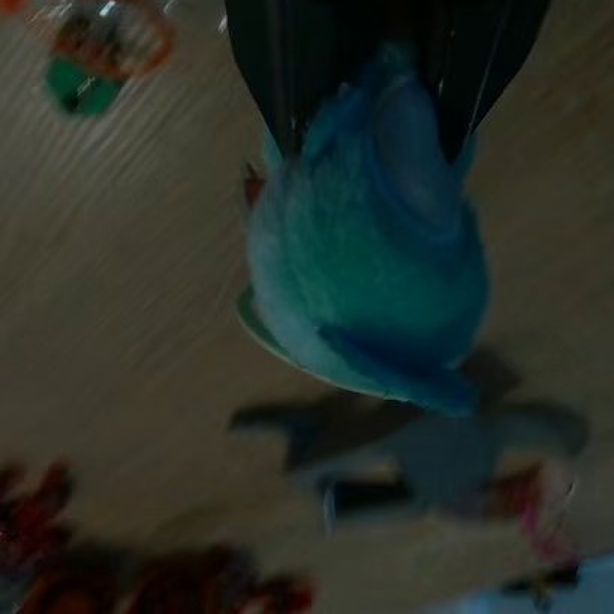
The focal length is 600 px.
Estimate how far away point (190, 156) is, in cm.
22.8
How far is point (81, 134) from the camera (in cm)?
22.3
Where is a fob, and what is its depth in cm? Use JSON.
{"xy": [369, 252], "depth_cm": 7.0}
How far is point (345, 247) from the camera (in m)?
0.07
